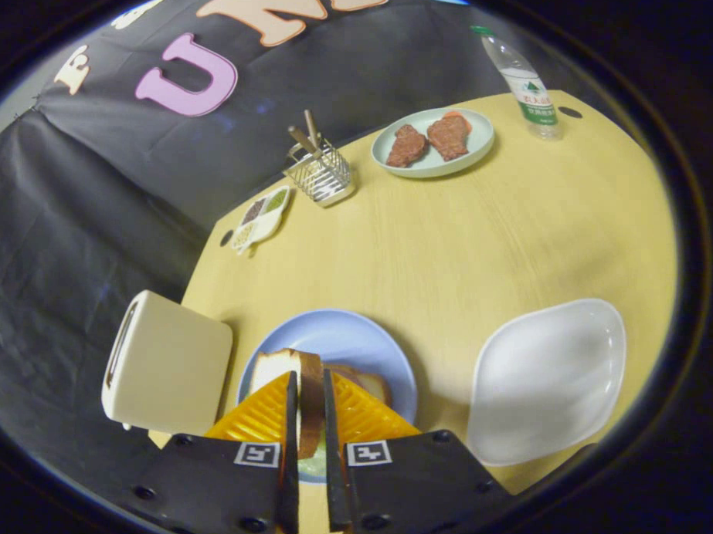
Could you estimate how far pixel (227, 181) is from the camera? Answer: 70.0cm.
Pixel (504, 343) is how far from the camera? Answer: 17.0cm.
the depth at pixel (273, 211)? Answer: 47.8cm.
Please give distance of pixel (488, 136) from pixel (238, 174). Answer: 69.5cm.
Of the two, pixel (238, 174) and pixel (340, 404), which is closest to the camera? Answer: Pixel (340, 404).
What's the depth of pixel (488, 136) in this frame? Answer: 28.8cm.
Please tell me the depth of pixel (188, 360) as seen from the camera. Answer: 25.5cm.
